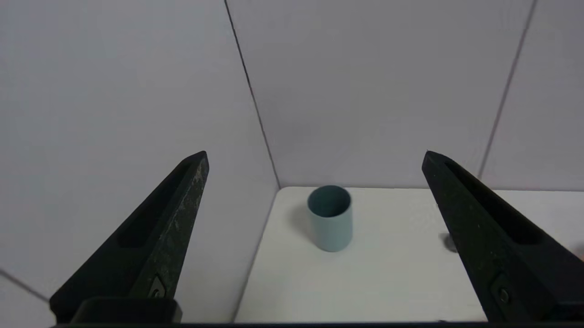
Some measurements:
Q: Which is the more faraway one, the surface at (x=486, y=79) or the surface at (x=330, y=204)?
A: the surface at (x=330, y=204)
